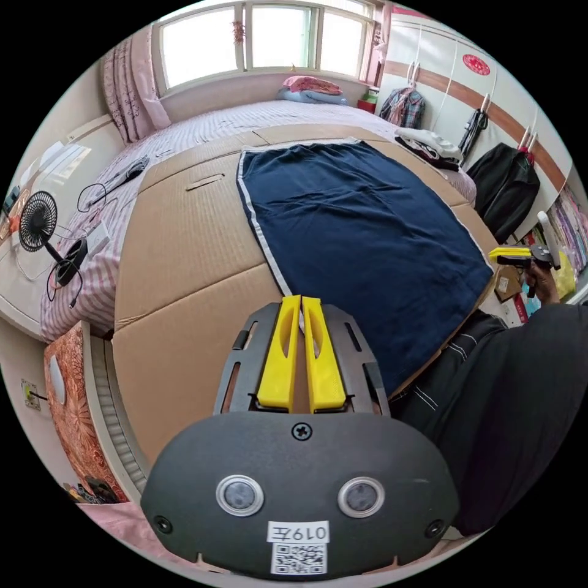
the point at (366, 263) range from camera: 28.2 cm.
more distant: the point at (234, 331) or the point at (361, 278): The point at (361, 278).
Euclidean the point at (366, 263)–the point at (361, 278): 3.5 cm.
